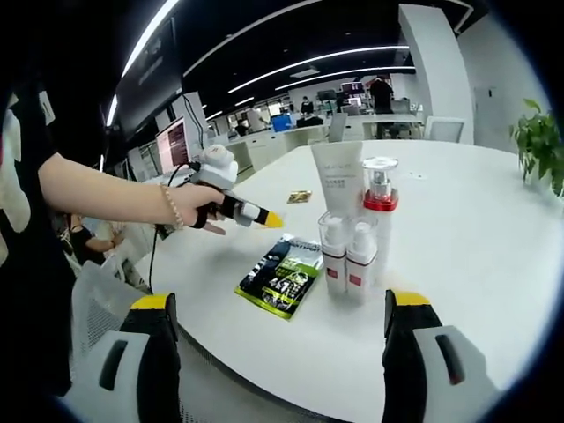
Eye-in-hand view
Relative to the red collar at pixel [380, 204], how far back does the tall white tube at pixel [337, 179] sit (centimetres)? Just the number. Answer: 3.1
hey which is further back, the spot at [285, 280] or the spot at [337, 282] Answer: spot at [285, 280]
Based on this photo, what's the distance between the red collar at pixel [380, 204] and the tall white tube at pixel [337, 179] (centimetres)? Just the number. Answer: 5.7
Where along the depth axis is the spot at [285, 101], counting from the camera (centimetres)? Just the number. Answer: 510.8
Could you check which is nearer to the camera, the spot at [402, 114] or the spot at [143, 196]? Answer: spot at [143, 196]
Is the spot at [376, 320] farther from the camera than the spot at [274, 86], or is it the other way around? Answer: spot at [274, 86]
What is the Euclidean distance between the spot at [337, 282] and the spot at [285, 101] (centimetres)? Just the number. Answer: 603.9
